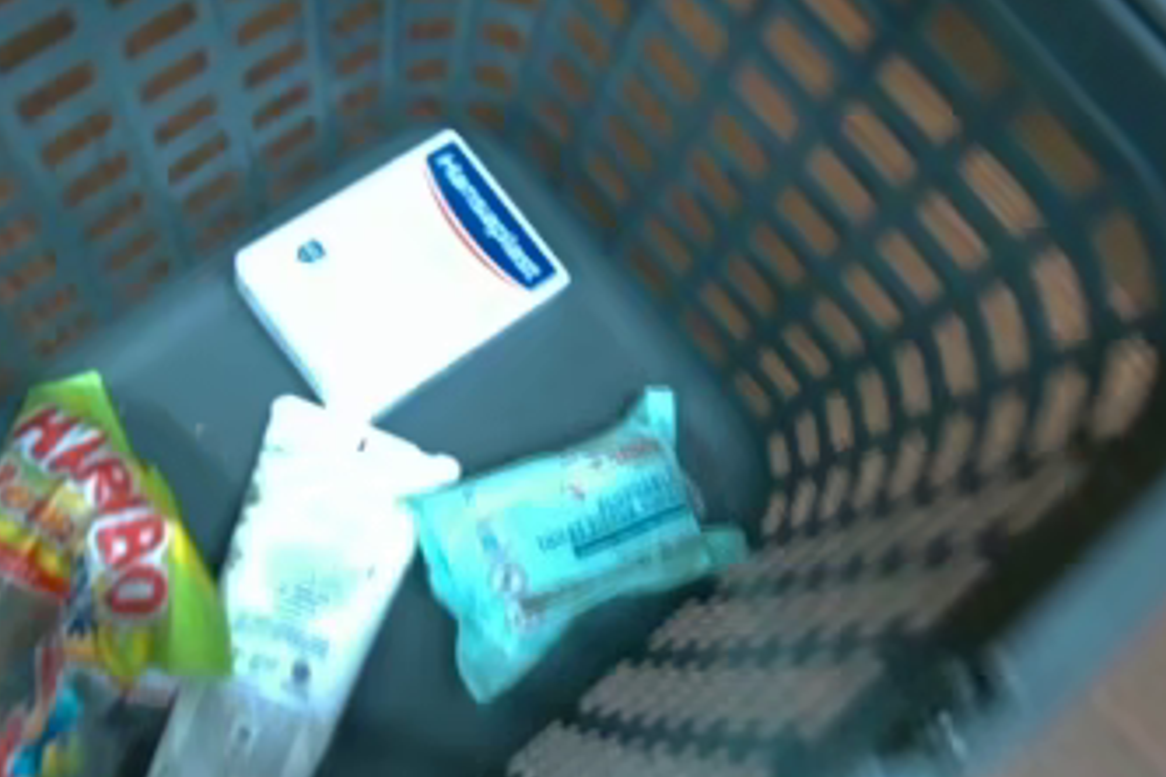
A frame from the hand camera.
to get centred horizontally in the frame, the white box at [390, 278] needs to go right.
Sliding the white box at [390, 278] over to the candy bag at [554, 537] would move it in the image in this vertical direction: down.
